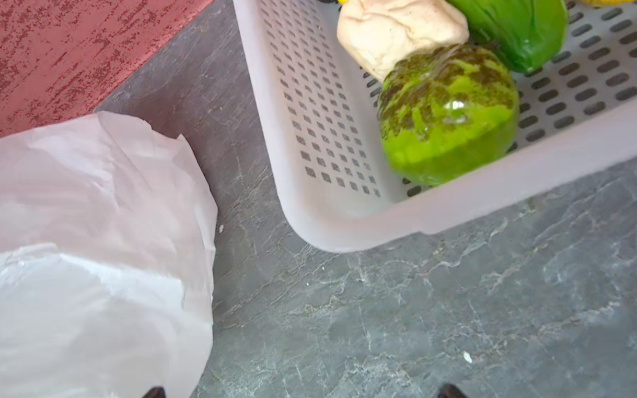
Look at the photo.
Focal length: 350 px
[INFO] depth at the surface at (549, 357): 206 mm
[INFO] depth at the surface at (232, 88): 392 mm
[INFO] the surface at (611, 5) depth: 216 mm
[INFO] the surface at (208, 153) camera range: 383 mm
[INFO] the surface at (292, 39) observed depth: 259 mm
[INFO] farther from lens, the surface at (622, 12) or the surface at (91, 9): The surface at (91, 9)
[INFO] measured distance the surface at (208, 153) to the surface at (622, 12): 347 mm
